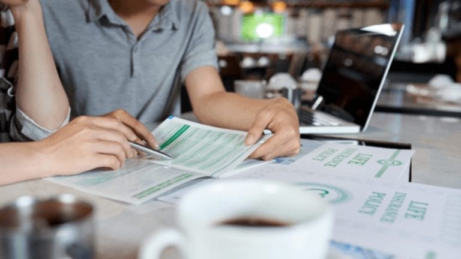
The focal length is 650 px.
- Of the two, the laptop near [352, 80] and the open document near [174, 172], which is closest to the camera?
- The open document.
- From this vantage point, how far off is the silver pen near [149, 150] (cm)? No need to be exact.
- Approx. 90 cm.
- What's the range from the camera to point [24, 67] (cm)? No need to be exact.
- Approx. 103 cm.
- closer one? point [77, 208] / point [183, 6]
- Point [77, 208].
- What's the depth to point [200, 95] (cm)? No need to be exact.
- Approx. 125 cm.
